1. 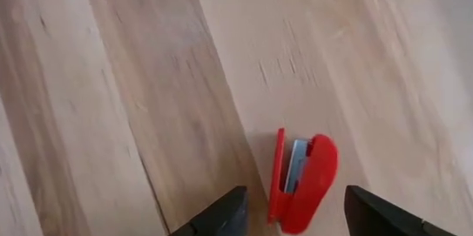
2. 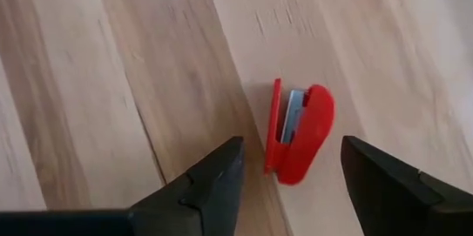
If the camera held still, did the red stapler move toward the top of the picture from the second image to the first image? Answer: no
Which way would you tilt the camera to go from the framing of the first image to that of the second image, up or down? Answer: down
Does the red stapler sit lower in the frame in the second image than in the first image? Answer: no
